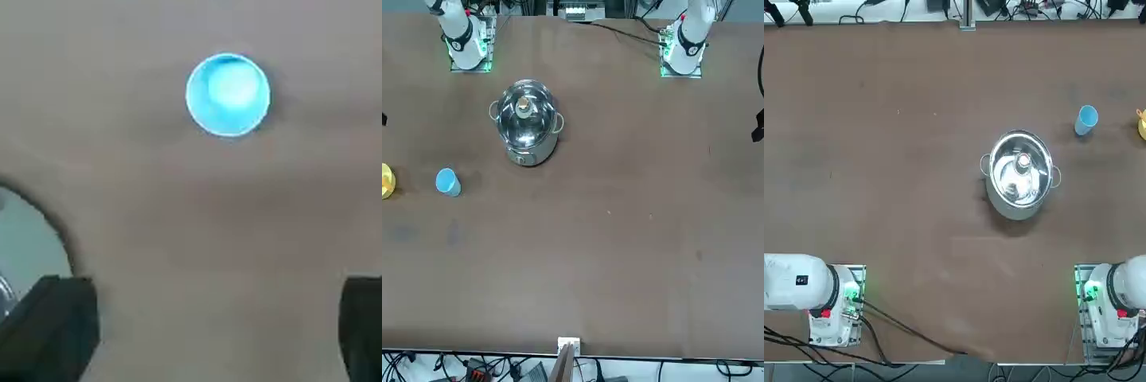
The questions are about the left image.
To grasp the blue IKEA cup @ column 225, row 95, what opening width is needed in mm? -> About 82 mm across.
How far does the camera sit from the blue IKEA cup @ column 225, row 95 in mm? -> That's 591 mm.
